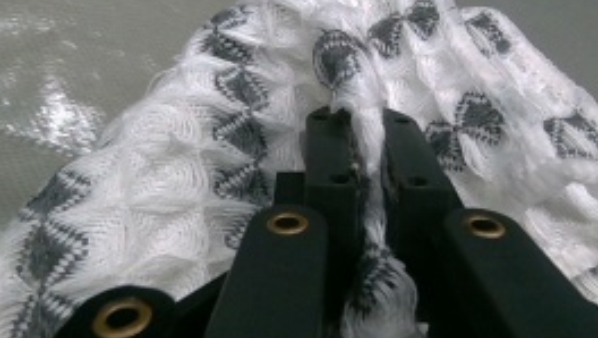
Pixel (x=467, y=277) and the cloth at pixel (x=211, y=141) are 7 cm apart.
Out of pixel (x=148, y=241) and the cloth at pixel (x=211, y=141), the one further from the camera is the cloth at pixel (x=211, y=141).
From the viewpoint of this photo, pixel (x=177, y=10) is 40 cm away.
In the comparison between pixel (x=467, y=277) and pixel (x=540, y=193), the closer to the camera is pixel (x=467, y=277).
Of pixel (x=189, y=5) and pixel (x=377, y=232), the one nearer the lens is pixel (x=377, y=232).
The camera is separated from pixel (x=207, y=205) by 11 cm.
